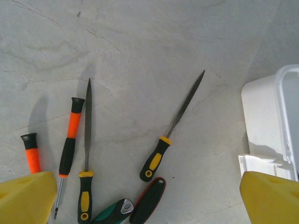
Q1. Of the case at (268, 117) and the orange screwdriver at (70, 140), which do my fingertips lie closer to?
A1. The orange screwdriver.

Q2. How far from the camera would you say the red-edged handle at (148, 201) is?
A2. 8.9 inches.

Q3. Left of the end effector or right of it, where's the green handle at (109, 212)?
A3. Left.

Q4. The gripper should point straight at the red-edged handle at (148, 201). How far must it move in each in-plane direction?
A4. Right by 0.1 inches, then down by 4.9 inches.

